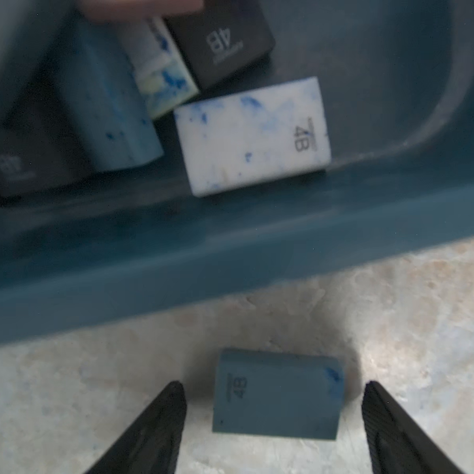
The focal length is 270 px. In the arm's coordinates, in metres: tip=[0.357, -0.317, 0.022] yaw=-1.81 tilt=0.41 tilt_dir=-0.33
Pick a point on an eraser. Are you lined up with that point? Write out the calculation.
Eraser: pixel (278, 394)
Where the gripper would land: (276, 391)
Error right in the image: about 0.000 m
Error up in the image: about 0.002 m
Image right, in the arm's axes = (cos(yaw), sin(yaw)) = (cos(-1.81), sin(-1.81)) = (-0.237, -0.972)
Image up, in the arm's axes = (-sin(yaw), cos(yaw)) = (0.972, -0.237)
Move = error right * image right + error up * image up = 0.000 * (-0.237, -0.972) + 0.002 * (0.972, -0.237) = (0.002, 0.000) m
Target = tip + move = (0.357, -0.317) + (0.002, 0.000) = (0.359, -0.317) m
Distance to move = sqrt(0.002^2 + 0.000^2) = 0.002 m
Lined up (within 0.02 m)? 0.002 < 0.02, so yes
